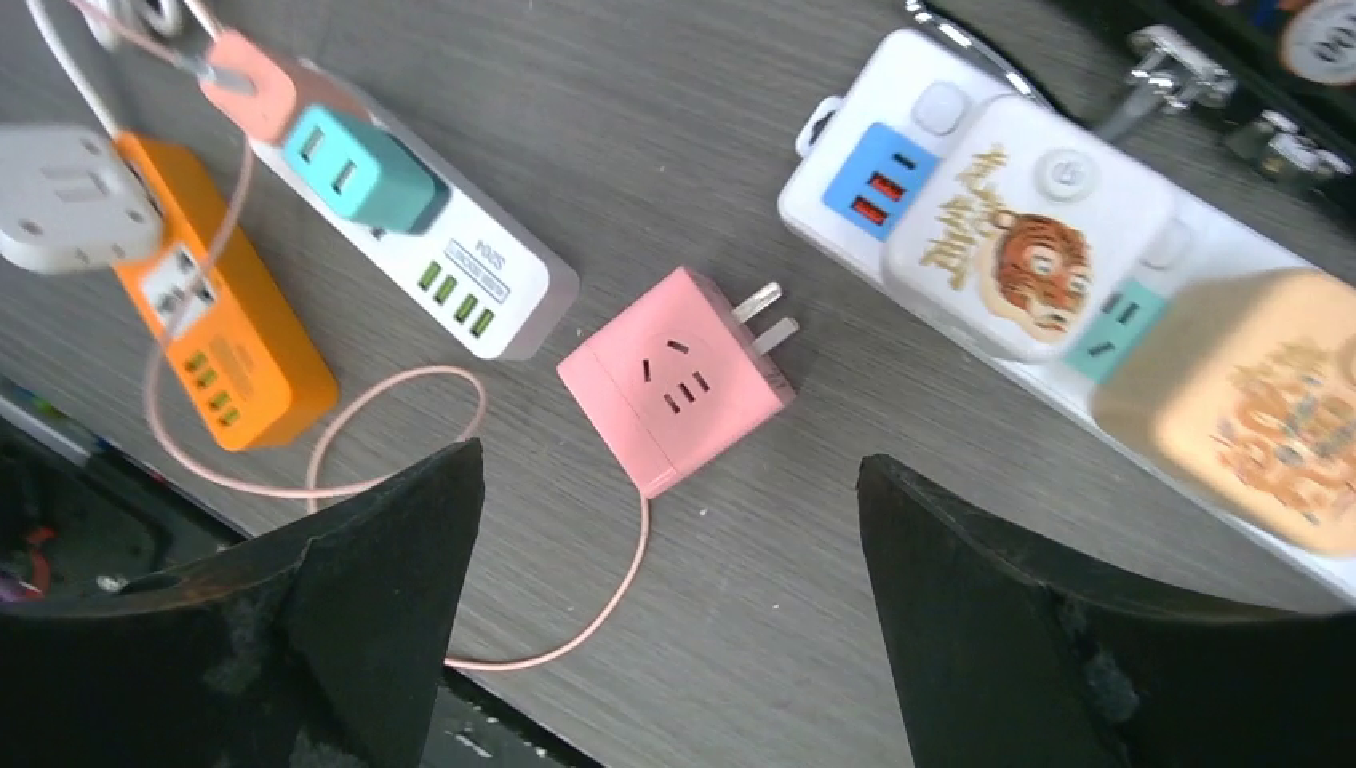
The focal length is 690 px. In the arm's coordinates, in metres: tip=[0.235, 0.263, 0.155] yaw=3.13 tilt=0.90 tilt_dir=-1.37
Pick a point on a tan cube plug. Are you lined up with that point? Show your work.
Tan cube plug: pixel (1227, 399)
Going straight down, the gripper lands at: (737, 434)
Offset right in the image ≈ 0.130 m
Offset up in the image ≈ 0.015 m
Image right, in the arm's axes = (cos(yaw), sin(yaw)) = (cos(3.13), sin(3.13)) = (-1.000, 0.012)
Image up, in the arm's axes = (-sin(yaw), cos(yaw)) = (-0.012, -1.000)
Move = offset right × image right + offset up × image up = 0.130 × (-1.000, 0.012) + 0.015 × (-0.012, -1.000) = (-0.130, -0.013) m
Goal = tip + move = (0.235, 0.263) + (-0.130, -0.013) = (0.105, 0.250) m
Length of the move = √((-0.130)² + (-0.013)²) = 0.131 m
Lined up (within 0.02 m)? 0.131 ≥ 0.02, so no
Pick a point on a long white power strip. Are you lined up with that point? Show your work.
Long white power strip: pixel (973, 167)
Going straight down, the gripper lands at: (737, 434)
Offset right in the image ≈ 0.068 m
Offset up in the image ≈ 0.076 m
Image right, in the arm's axes = (cos(yaw), sin(yaw)) = (cos(3.13), sin(3.13)) = (-1.000, 0.012)
Image up, in the arm's axes = (-sin(yaw), cos(yaw)) = (-0.012, -1.000)
Move = offset right × image right + offset up × image up = 0.068 × (-1.000, 0.012) + 0.076 × (-0.012, -1.000) = (-0.069, -0.075) m
Goal = tip + move = (0.235, 0.263) + (-0.069, -0.075) = (0.166, 0.188) m
Length of the move = √((-0.069)² + (-0.075)²) = 0.102 m
Lined up (within 0.02 m)? 0.102 ≥ 0.02, so no
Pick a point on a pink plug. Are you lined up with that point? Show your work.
Pink plug: pixel (675, 383)
Going straight down, the gripper lands at: (737, 434)
Offset right in the image ≈ -0.021 m
Offset up in the image ≈ 0.018 m
Image right, in the arm's axes = (cos(yaw), sin(yaw)) = (cos(3.13), sin(3.13)) = (-1.000, 0.012)
Image up, in the arm's axes = (-sin(yaw), cos(yaw)) = (-0.012, -1.000)
Move = offset right × image right + offset up × image up = -0.021 × (-1.000, 0.012) + 0.018 × (-0.012, -1.000) = (0.021, -0.018) m
Goal = tip + move = (0.235, 0.263) + (0.021, -0.018) = (0.256, 0.245) m
Length of the move = √(0.021² + (-0.018)²) = 0.028 m
Lined up (within 0.02 m)? 0.028 ≥ 0.02, so no
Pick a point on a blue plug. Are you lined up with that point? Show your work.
Blue plug: pixel (350, 160)
Going straight down, the gripper lands at: (737, 434)
Offset right in the image ≈ -0.135 m
Offset up in the image ≈ 0.094 m
Image right, in the arm's axes = (cos(yaw), sin(yaw)) = (cos(3.13), sin(3.13)) = (-1.000, 0.012)
Image up, in the arm's axes = (-sin(yaw), cos(yaw)) = (-0.012, -1.000)
Move = offset right × image right + offset up × image up = -0.135 × (-1.000, 0.012) + 0.094 × (-0.012, -1.000) = (0.134, -0.096) m
Goal = tip + move = (0.235, 0.263) + (0.134, -0.096) = (0.369, 0.167) m
Length of the move = √(0.134² + (-0.096)²) = 0.165 m
Lined up (within 0.02 m)? 0.165 ≥ 0.02, so no
